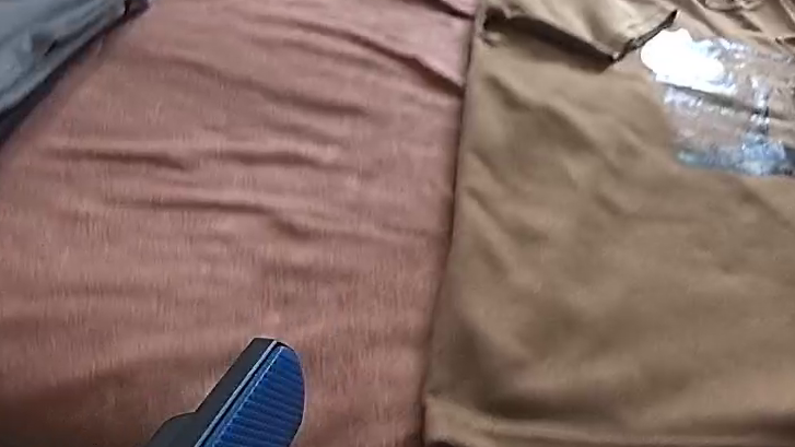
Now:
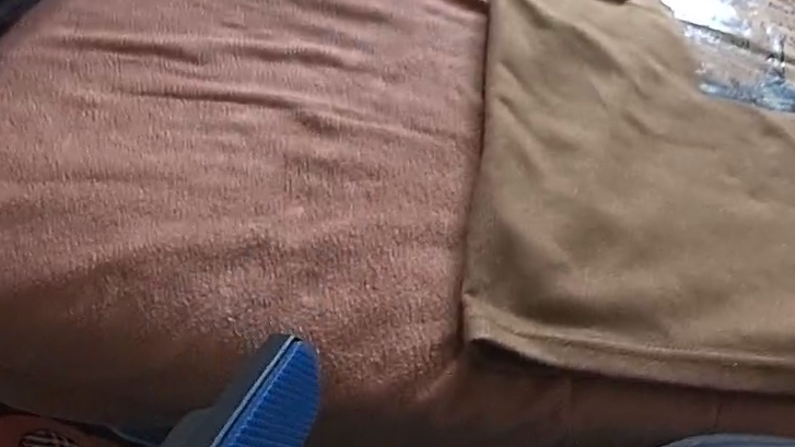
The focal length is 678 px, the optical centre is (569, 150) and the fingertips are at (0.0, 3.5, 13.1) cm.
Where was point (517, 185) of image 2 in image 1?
[482, 282]
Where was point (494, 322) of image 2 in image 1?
[453, 420]
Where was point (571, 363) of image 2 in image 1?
out of view
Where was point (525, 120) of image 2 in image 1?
[494, 212]
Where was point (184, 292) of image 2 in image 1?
[173, 399]
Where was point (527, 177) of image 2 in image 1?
[492, 273]
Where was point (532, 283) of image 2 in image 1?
[491, 381]
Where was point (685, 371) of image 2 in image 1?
out of view
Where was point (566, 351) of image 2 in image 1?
[522, 446]
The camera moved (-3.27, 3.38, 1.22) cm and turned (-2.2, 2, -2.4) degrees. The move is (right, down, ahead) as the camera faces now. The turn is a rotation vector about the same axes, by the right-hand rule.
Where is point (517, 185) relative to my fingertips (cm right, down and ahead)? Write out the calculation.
In image 1: (482, 282)
Lens distortion: small
Corrected for the turn = (482, 282) rotated by (2.2, -2, 2.4) degrees = (454, 252)
Parallax in y = 252 − 185 = 67 px
Pixels from centre = 252 − 150 = 102 px
Depth = (focal length × move down − pixels from centre × move ahead) / parallax = (678 × 3.38 − 102 × 1.22) / 67 = (2291.64 − 124.44) / 67 = 2167.2 / 67 = 32.3 cm
Right of the camera = (x − centre x) × depth / focal length = (517 − 569) × 32.3 / 678 = -2.5 cm
Down from the camera = (y − centre y) × depth / focal length = (185 − 150) × 32.3 / 678 = 1.7 cm
From the fingertips = (right, down, depth) − fingertips = (-2.5, 1.7, 32.3) − (0.0, 3.5, 13.1) = (-2.5, -1.8, 19.2) cm
Between the fingers? no
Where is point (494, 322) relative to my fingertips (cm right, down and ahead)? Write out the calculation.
In image 1: (453, 420)
Lens distortion: too large to triangulate
Depth by eye ≈ 24.9 cm
Right of the camera ≈ -2.8 cm
Down from the camera ≈ 6.5 cm
From the fingertips = (right, down, depth) − fingertips = (-2.8, 6.5, 24.9) − (0.0, 3.5, 13.1) = (-2.8, 3.0, 11.8) cm
Between the fingers? no
